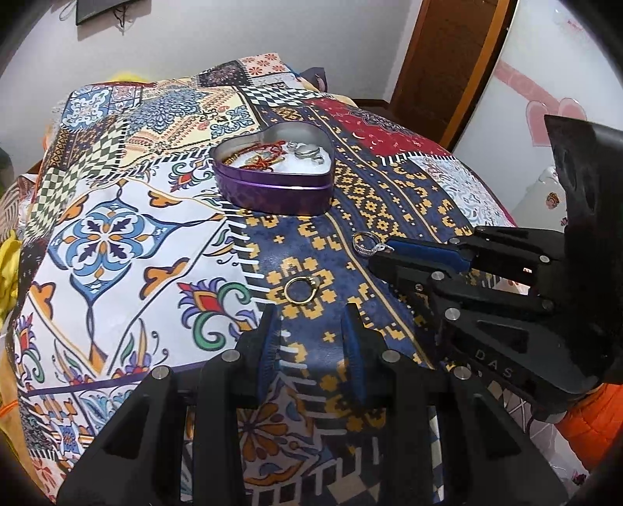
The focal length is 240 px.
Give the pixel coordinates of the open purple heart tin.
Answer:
[277, 171]

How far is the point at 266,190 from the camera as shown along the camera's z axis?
0.157 m

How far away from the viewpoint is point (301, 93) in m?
0.363

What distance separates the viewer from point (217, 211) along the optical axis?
0.170 meters

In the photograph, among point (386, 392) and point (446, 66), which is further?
point (446, 66)

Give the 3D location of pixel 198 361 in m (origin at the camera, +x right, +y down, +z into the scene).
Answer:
(-0.052, 0.050, 0.092)

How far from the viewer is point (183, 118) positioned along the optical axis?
23.0 centimetres

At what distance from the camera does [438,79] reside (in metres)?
1.281

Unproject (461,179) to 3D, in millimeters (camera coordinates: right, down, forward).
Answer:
(182, -87, 241)

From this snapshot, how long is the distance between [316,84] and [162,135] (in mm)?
1315

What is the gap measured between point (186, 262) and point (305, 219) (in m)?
0.086

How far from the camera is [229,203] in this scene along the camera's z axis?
0.179 m

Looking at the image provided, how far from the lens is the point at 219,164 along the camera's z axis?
0.512 ft

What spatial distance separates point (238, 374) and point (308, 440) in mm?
50

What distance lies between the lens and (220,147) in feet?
0.570

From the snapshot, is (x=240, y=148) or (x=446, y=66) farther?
(x=446, y=66)

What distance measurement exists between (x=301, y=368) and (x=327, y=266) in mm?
67

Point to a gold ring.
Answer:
[301, 289]

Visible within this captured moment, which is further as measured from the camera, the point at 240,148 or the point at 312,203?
the point at 240,148
